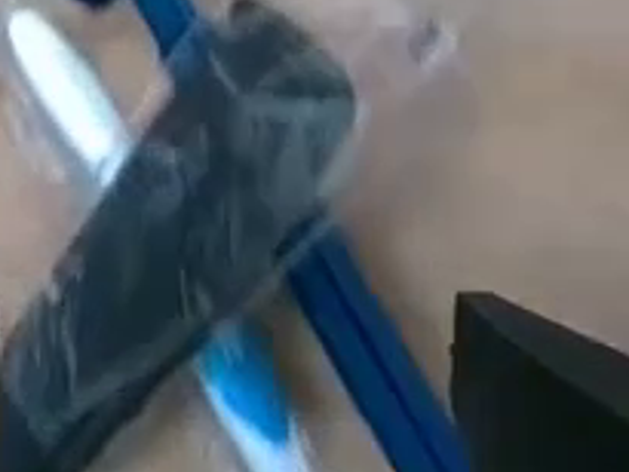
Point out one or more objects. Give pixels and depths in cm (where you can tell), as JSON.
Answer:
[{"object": "clear sleeve", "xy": [173, 234]}, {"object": "toothbrush", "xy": [62, 96], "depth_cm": 18.9}]

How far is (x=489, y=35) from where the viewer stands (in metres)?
0.156

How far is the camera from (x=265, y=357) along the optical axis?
0.568 feet

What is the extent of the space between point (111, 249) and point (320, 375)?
4.2 centimetres

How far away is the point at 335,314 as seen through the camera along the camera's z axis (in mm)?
163

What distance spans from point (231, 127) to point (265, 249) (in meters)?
0.020

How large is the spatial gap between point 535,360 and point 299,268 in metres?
0.075

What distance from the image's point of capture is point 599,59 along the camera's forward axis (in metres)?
0.149

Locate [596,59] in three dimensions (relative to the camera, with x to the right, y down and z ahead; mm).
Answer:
(40, -26, 150)

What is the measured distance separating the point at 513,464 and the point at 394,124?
77 millimetres

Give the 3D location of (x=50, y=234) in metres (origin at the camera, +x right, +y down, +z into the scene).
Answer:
(-0.054, 0.000, 0.199)

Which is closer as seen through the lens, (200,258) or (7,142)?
(200,258)

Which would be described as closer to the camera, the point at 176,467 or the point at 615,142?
the point at 615,142

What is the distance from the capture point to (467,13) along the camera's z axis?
6.19 inches

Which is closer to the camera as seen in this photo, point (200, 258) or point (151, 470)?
point (200, 258)

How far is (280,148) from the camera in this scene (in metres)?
0.154

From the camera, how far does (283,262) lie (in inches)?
6.42

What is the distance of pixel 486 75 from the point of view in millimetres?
157
